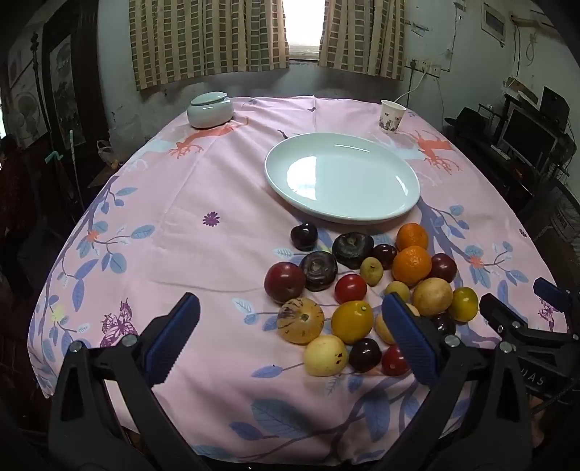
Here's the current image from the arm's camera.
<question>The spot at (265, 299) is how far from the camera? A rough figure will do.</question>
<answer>22 centimetres</answer>
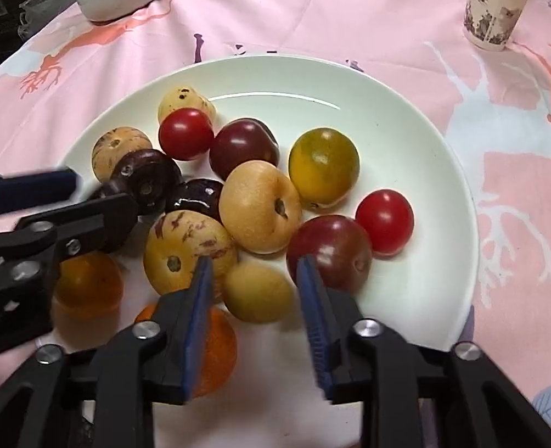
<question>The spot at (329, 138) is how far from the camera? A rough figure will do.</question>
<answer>17 centimetres</answer>
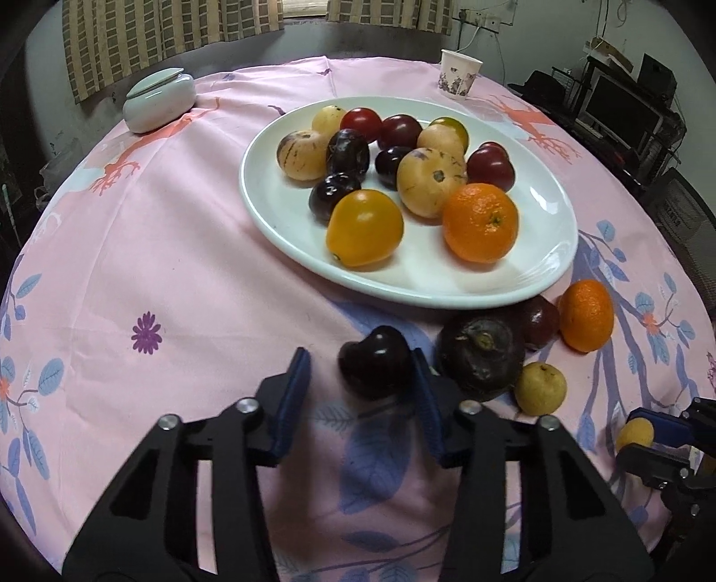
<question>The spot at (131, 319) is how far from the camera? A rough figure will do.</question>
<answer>13 centimetres</answer>
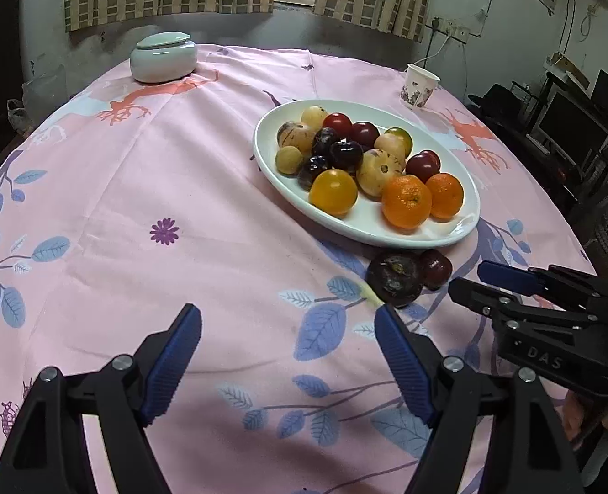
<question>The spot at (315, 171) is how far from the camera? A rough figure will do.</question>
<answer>24 centimetres</answer>
